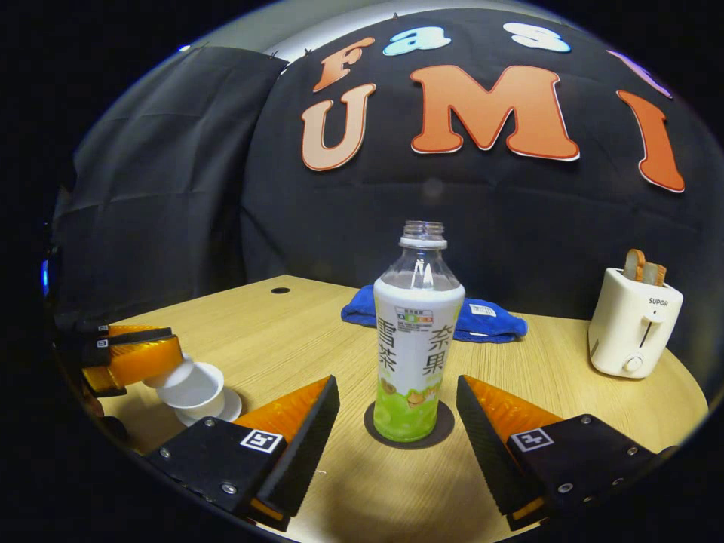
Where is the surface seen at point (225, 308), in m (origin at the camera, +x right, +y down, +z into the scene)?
(-0.338, 0.097, 0.520)

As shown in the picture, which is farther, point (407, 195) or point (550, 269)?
point (407, 195)

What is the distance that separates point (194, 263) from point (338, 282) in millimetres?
631

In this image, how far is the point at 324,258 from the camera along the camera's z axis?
0.69 meters

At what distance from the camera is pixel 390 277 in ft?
0.43

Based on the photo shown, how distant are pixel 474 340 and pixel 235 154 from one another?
111.9cm

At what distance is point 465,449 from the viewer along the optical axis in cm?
14.2

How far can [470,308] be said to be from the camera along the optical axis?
39.5 cm

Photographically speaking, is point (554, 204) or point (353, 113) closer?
point (554, 204)

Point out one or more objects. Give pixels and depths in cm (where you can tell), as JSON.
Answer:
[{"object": "saucer", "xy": [231, 411], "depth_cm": 18.0}, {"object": "white teacup", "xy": [201, 388]}, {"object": "bottle", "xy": [417, 339], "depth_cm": 12.3}, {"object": "coaster", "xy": [446, 430], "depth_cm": 17.1}, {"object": "blue cloth", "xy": [487, 320], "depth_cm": 35.5}, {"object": "toaster", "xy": [630, 328]}]

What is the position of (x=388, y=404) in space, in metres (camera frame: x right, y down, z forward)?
(0.016, 0.110, 0.152)

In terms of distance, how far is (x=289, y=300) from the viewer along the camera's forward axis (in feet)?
1.88

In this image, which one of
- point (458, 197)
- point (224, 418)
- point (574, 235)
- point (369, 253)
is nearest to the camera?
point (224, 418)

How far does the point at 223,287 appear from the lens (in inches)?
34.07

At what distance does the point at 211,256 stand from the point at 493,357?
96.4cm

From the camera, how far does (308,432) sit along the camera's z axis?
82 millimetres

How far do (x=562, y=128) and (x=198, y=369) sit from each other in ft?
2.25

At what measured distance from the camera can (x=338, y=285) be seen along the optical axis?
2.274 ft
